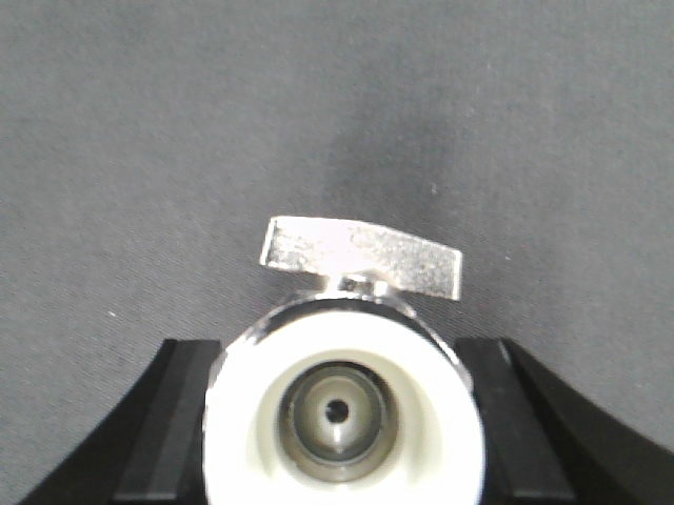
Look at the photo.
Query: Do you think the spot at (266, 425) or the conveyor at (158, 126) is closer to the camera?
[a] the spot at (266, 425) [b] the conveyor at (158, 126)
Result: a
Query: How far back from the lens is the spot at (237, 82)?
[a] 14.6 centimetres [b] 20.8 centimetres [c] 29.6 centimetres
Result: c
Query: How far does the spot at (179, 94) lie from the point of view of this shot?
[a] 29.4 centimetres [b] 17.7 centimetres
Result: a
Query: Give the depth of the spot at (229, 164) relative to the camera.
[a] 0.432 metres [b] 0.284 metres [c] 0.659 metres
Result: b
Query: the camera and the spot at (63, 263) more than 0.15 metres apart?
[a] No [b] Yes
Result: b
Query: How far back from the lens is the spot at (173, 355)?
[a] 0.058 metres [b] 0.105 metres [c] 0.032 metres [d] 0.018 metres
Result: b
